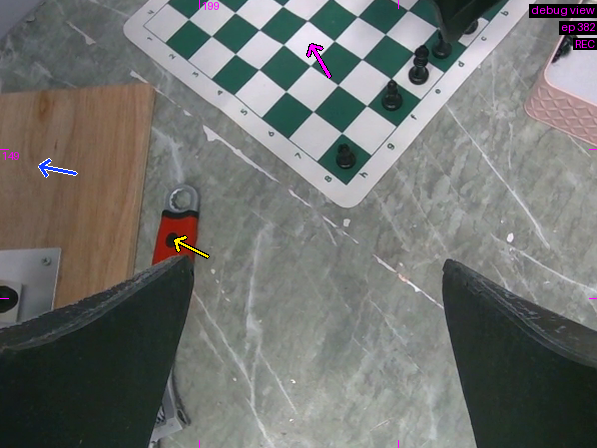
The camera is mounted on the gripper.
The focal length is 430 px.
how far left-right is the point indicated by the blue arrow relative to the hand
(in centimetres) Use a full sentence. The lateral offset of the point indicated by the blue arrow from the gripper fingertips is 28.7 cm to the left.
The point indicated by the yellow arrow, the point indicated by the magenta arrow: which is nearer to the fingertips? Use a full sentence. Of the point indicated by the magenta arrow and the point indicated by the yellow arrow, the fingertips are closer to the point indicated by the yellow arrow.
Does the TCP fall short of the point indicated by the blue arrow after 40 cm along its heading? No
